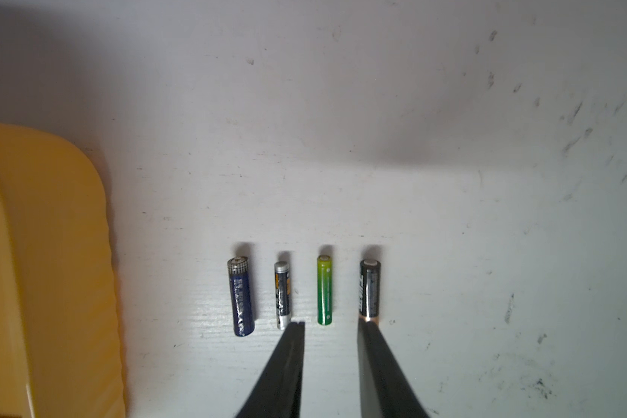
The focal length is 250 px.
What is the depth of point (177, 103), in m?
0.158
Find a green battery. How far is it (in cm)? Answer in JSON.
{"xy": [324, 260], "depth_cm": 16.4}
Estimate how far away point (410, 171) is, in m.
0.165
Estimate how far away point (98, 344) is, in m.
0.153
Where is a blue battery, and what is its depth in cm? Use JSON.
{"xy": [244, 324], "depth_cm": 16.4}
